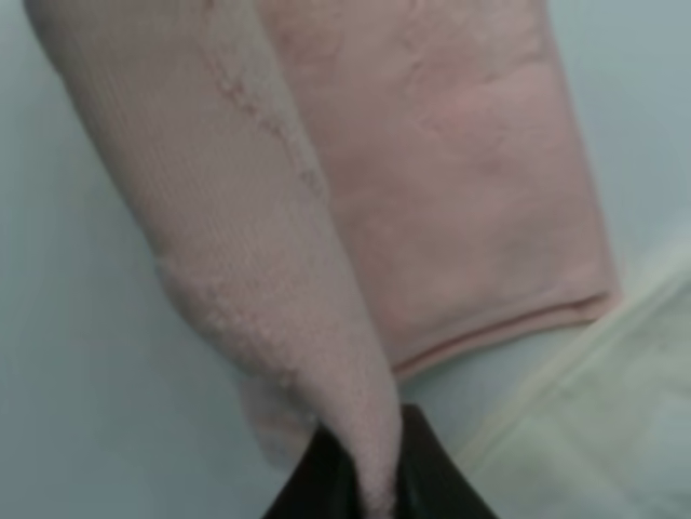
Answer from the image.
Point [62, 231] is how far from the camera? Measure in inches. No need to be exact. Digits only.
8

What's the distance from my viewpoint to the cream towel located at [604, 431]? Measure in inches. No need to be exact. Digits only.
9

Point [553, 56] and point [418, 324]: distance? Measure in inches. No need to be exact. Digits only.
4

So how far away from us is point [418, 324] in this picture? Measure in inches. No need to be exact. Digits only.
8

